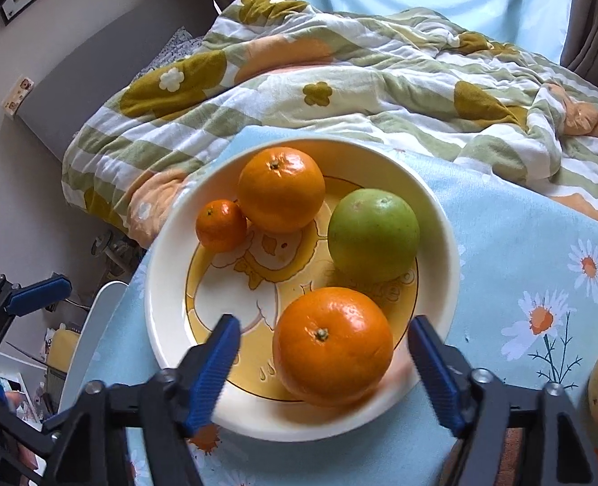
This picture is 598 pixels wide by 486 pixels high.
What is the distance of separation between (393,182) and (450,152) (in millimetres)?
335

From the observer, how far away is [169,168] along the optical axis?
58.7 cm

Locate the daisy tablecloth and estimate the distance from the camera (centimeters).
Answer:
[545, 266], 13.8 centimeters

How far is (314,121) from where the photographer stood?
53.9 centimetres

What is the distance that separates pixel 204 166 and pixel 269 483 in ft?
1.91

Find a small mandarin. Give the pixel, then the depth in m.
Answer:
(221, 224), 0.177 m

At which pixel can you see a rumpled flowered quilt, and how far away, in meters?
[366,76], 0.503 meters

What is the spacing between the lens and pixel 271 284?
0.586 feet

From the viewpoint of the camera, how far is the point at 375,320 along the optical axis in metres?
0.11

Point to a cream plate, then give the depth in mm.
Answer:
[164, 328], 159 mm

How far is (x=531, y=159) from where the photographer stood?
301mm

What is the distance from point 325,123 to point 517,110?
44.6 centimetres

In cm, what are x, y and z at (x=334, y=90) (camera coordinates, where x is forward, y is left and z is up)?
(52.3, -7.0, 32.8)

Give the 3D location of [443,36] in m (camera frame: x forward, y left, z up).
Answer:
(0.602, -0.442, 0.669)

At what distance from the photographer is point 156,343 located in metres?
0.15

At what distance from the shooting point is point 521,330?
0.13m

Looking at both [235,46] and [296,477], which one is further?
[235,46]

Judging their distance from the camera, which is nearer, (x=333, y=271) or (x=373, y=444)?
(x=373, y=444)

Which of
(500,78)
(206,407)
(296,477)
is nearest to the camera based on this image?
(206,407)

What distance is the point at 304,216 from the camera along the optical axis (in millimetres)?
169

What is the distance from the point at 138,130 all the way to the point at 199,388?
778 millimetres
